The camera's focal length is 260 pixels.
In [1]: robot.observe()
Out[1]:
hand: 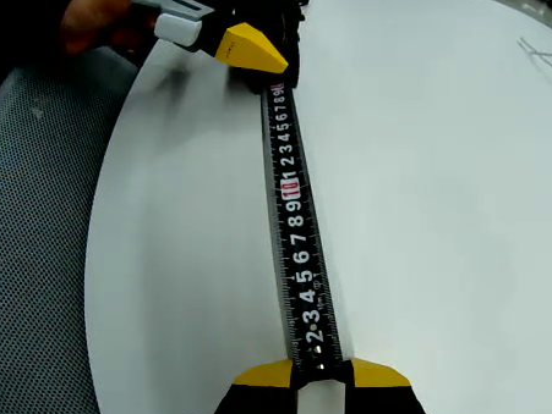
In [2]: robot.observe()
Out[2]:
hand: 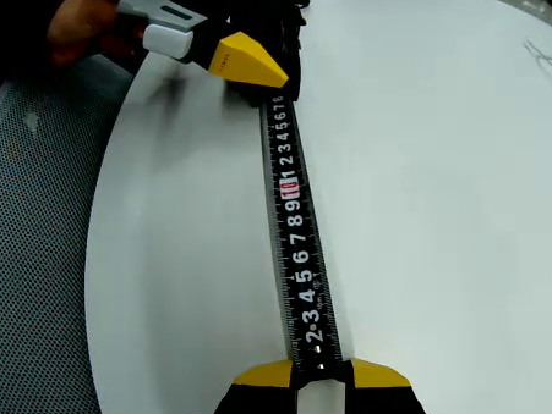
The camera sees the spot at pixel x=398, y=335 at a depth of 4.4 in.
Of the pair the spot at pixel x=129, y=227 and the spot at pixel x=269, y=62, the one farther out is the spot at pixel x=129, y=227.
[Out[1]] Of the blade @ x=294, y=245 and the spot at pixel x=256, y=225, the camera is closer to the blade @ x=294, y=245.
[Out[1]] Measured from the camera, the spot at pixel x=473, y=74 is 7.2 in away.
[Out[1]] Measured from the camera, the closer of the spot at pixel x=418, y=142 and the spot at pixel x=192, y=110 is the spot at pixel x=418, y=142.
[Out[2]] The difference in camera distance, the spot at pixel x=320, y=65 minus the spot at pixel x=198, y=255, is 2.0 in.
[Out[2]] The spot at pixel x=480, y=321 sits 4.0 in from the camera.
